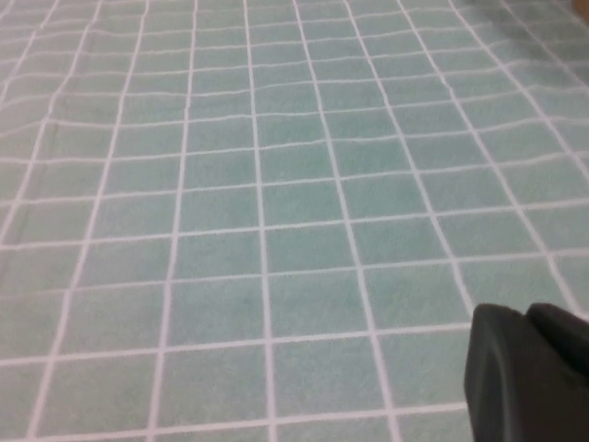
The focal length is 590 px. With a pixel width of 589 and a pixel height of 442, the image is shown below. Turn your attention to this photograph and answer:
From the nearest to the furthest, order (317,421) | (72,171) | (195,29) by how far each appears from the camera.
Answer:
1. (317,421)
2. (72,171)
3. (195,29)

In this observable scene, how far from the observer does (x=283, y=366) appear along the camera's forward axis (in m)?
0.242

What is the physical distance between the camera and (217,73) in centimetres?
43.1

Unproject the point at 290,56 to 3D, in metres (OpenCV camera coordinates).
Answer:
(-0.003, -0.125, 0.448)

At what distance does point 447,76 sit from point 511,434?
0.387 meters

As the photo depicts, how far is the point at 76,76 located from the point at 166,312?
24.7cm

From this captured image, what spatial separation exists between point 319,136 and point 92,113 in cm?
15.4

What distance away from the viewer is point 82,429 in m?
0.222

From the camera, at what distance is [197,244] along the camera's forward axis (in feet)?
0.974

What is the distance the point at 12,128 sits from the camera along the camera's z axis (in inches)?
14.99

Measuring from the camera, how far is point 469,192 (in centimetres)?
32.4

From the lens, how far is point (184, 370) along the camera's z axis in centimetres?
24.1

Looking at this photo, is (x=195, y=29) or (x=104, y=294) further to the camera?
(x=195, y=29)

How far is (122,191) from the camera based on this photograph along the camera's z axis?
1.084ft

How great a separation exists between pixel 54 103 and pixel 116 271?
177 mm

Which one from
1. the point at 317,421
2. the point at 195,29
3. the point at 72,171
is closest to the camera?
the point at 317,421

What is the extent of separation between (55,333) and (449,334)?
0.170m

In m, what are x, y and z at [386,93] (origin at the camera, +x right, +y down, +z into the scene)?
(0.063, -0.087, 0.405)

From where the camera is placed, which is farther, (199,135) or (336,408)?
(199,135)

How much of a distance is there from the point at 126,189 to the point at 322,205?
11.2 centimetres

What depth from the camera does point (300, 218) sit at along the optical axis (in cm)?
31.0

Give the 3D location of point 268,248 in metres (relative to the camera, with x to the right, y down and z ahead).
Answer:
(-0.013, 0.014, 0.294)

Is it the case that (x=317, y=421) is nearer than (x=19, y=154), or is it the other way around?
(x=317, y=421)
